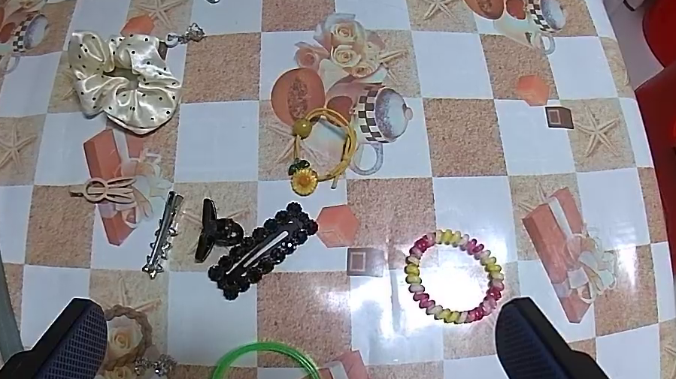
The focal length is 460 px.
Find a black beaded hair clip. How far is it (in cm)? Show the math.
Pixel: (280, 234)
Endpoints: (219, 286), (306, 213)
Apparent span = sqrt((306 - 219)**2 + (286 - 213)**2) = 114 px
Actual span ~ 8.0 cm
Distance = focal length * actual span / apparent span = 460 * 8.0 / 114 = 32.3 cm
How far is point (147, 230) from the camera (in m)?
0.33
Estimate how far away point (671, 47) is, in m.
0.96
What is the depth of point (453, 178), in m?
0.34
